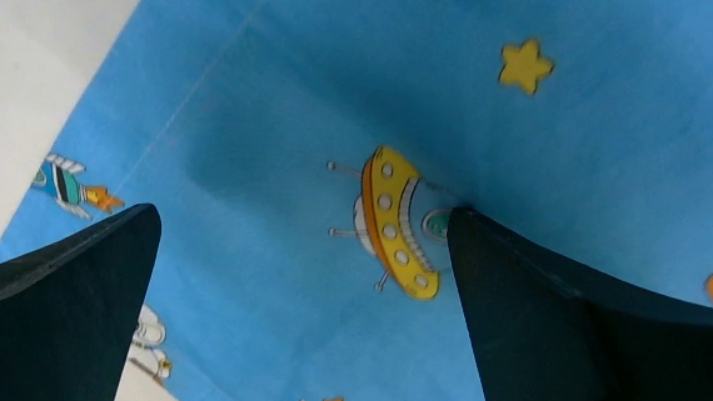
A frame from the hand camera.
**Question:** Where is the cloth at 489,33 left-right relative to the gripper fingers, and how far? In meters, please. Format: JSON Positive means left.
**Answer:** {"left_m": -0.046}

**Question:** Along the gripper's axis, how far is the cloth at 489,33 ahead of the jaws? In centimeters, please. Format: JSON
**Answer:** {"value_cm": 1.7}

